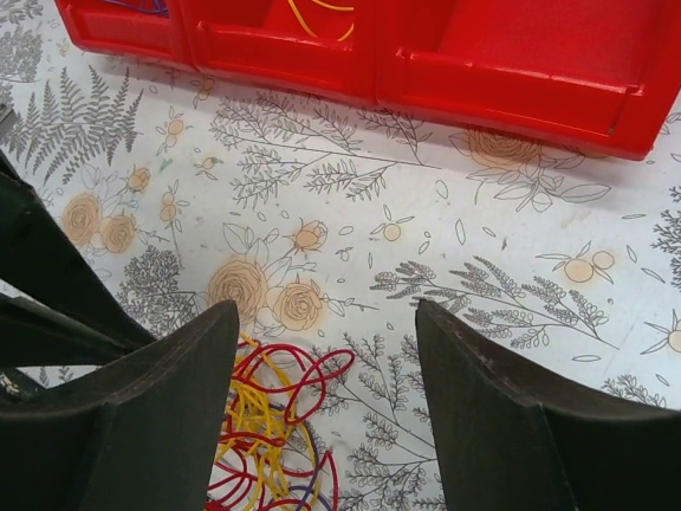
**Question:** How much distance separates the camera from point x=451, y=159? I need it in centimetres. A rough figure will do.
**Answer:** 24

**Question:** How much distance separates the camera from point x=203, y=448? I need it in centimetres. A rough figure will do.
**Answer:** 11

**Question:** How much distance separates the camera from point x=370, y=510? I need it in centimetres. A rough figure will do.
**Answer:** 22

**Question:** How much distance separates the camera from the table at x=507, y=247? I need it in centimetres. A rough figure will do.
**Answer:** 22

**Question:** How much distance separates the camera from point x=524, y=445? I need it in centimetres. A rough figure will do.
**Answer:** 7

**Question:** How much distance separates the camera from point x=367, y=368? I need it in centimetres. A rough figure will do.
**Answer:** 23

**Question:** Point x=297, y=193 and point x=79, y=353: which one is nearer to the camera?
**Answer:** point x=79, y=353

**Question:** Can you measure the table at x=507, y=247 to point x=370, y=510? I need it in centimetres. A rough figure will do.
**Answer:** 14

